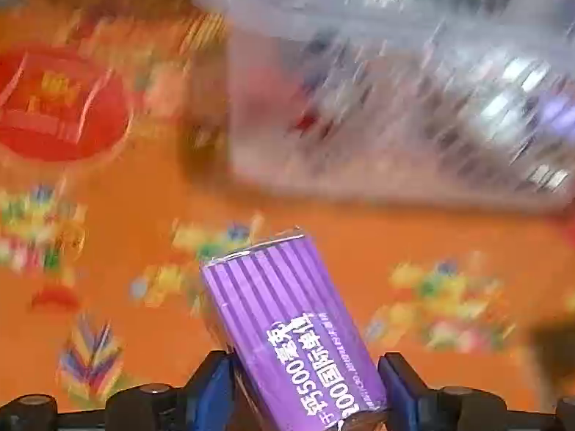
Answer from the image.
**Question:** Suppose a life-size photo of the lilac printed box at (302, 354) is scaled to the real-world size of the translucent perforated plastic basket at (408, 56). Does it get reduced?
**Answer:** no

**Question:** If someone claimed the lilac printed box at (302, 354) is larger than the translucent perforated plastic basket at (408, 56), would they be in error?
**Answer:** yes

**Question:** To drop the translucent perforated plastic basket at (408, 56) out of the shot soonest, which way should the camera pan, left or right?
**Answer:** left

